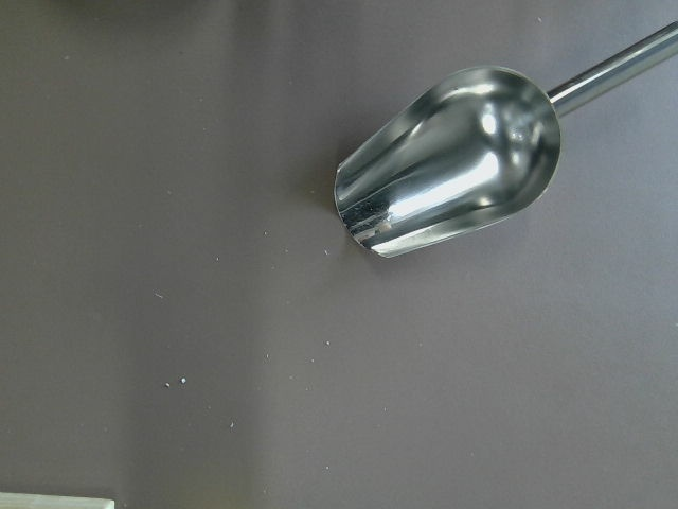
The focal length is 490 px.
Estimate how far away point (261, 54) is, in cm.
34.3
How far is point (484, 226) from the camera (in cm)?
33.4
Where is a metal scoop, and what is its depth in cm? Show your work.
Location: (449, 160)
Edges: (482, 67), (544, 190)
Apparent size = √((544 - 482)² + (190 - 67)²) = 138 px
Actual size ≈ 8.8 cm
Depth = focal length · actual size / apparent size = 490 · 8.8 / 138 = 31.2 cm
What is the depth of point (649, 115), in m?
0.36
